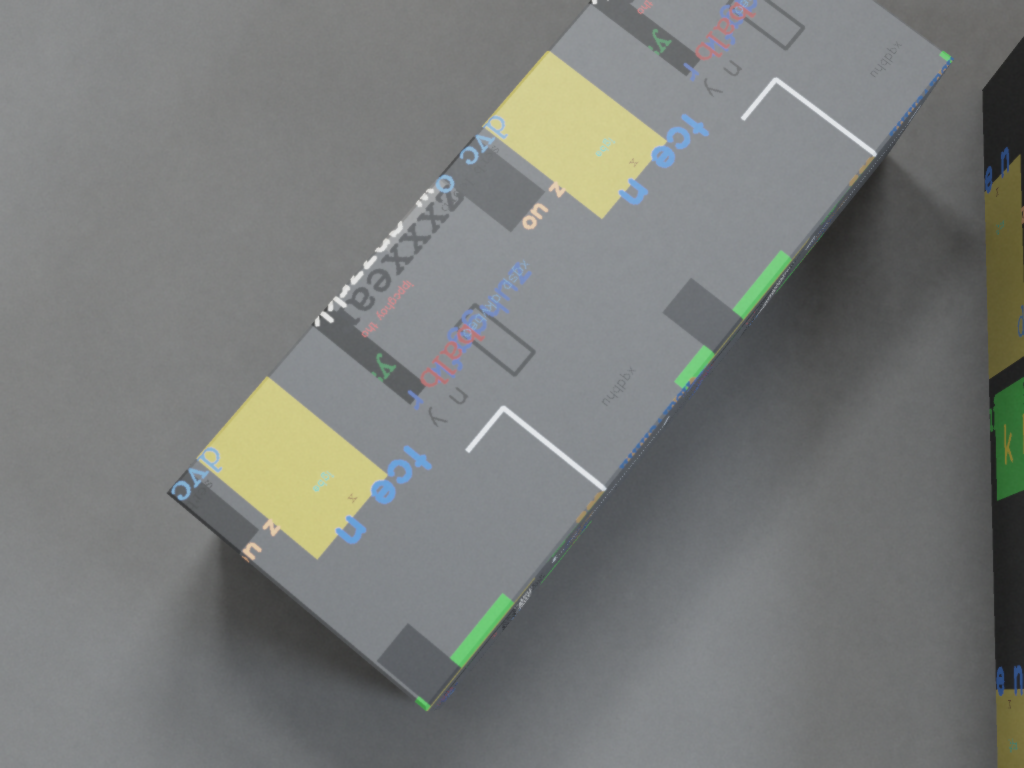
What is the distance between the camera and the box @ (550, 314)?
About 36.9cm

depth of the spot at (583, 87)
About 37.9cm

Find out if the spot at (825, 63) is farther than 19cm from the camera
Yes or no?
Yes

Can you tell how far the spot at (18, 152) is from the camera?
About 44.8cm

